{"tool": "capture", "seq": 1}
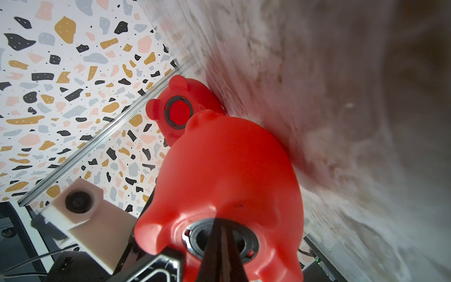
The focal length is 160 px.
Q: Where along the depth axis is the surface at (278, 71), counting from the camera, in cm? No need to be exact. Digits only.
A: 6
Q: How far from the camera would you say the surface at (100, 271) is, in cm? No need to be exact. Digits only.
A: 18
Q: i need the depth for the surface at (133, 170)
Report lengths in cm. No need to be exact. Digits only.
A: 74
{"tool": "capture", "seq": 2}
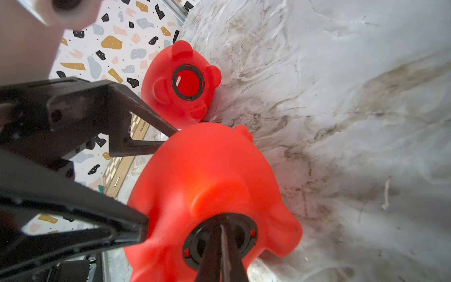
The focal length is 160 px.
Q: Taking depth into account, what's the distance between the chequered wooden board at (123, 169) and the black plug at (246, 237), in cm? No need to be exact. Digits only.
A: 45
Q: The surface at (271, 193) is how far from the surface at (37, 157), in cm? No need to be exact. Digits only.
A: 14
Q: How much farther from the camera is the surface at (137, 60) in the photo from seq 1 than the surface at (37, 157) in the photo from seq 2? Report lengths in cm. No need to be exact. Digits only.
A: 48
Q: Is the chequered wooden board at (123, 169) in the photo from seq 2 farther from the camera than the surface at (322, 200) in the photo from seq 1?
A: Yes.
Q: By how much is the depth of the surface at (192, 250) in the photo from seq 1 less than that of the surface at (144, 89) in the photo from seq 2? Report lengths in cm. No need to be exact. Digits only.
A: 12
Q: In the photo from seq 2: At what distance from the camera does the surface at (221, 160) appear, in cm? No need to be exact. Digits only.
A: 9
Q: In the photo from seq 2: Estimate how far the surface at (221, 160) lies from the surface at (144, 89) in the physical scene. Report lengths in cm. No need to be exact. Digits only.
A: 18
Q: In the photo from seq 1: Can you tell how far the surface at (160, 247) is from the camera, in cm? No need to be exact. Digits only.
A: 9
